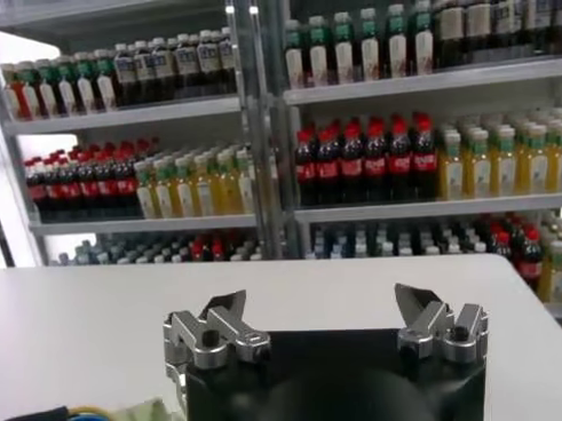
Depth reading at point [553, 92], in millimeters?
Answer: 1223
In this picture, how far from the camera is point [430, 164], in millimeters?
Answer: 1060
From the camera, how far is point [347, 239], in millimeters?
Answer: 1308
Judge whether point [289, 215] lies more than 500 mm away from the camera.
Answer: yes
